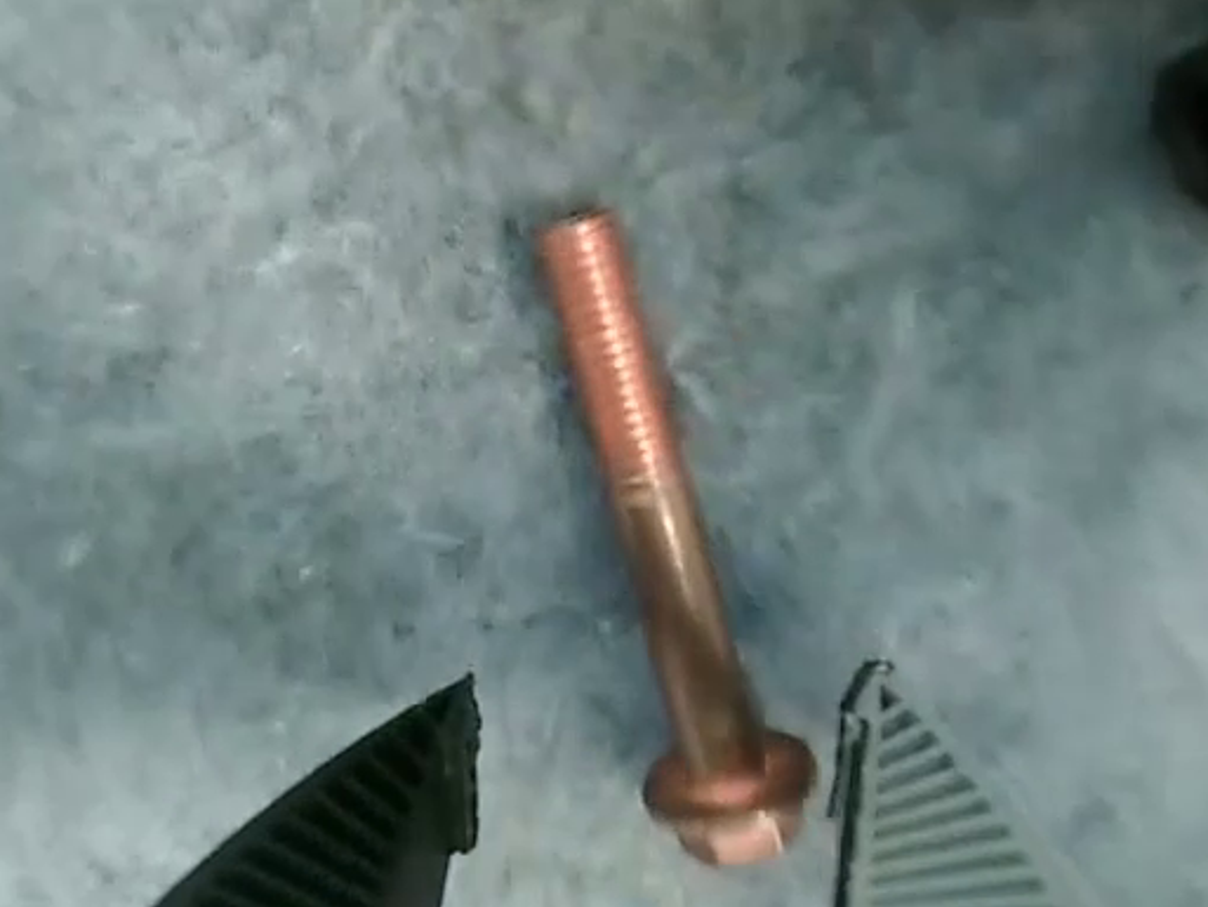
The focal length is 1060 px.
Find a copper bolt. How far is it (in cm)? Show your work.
Pixel: (662, 531)
Opposite edges: (537, 253), (758, 859)
Span in pixels = sqrt((758 - 537)^2 + (859 - 253)^2) = 645 px
True span: about 7.3 cm
Distance from the camera = focal length * true span / span in pixels = 1060 * 7.3 / 645 = 12.0 cm
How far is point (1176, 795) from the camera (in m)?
0.135
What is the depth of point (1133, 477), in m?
0.122
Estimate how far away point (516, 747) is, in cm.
13.6
